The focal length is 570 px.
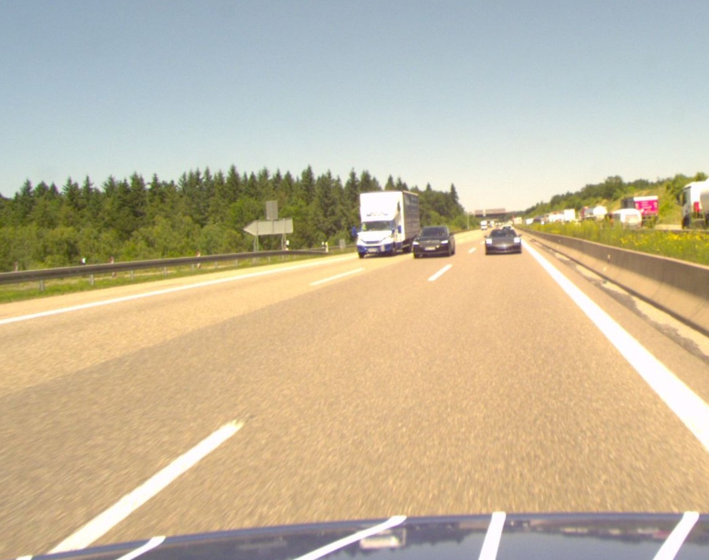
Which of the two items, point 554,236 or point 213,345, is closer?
point 213,345

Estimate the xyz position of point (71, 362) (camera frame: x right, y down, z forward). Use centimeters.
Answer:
(-354, 104, 899)

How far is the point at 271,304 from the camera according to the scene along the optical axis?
45.6ft

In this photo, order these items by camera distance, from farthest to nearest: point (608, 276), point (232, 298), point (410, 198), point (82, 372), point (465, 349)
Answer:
point (410, 198) → point (232, 298) → point (608, 276) → point (82, 372) → point (465, 349)

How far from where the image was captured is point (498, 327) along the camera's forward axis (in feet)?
28.5

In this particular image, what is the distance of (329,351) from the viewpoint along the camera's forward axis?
8.14m

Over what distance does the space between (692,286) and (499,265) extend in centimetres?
1383

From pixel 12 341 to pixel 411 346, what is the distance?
7.01m

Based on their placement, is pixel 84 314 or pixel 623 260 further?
pixel 84 314

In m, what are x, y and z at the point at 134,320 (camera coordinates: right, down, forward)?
(-4.00, 0.73, 12.76)

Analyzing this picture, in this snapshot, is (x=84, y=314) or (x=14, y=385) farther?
(x=84, y=314)

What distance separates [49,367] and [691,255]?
10.3m

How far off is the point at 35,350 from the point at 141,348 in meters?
1.71

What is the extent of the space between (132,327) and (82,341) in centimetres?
115

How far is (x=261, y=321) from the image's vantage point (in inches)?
452

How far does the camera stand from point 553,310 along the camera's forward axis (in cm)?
1002

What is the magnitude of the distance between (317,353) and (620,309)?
5.49 metres

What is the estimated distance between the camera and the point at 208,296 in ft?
54.6

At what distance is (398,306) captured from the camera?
12.1m

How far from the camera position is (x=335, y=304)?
43.0 ft

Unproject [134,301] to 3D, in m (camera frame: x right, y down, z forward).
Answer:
(-5.23, 0.46, 16.60)

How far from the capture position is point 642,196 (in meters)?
54.5

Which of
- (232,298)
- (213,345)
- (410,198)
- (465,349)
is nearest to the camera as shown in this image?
(465,349)
